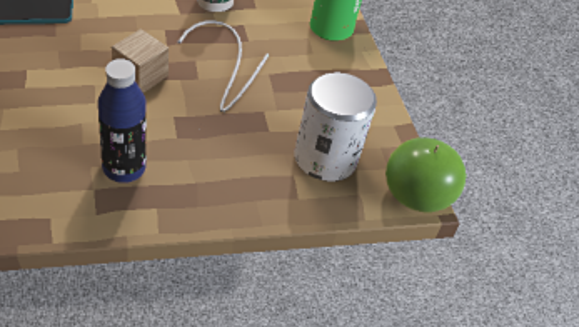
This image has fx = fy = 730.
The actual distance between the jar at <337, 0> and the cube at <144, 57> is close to 0.273 metres.
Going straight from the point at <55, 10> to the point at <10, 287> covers 0.766 metres.
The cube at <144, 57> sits 0.890 metres from the camera.
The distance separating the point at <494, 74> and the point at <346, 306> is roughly 0.914 metres.
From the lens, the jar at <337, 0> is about 0.980 metres away.
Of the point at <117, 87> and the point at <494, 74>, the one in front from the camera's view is the point at <117, 87>.
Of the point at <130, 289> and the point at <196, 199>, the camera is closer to the point at <196, 199>.
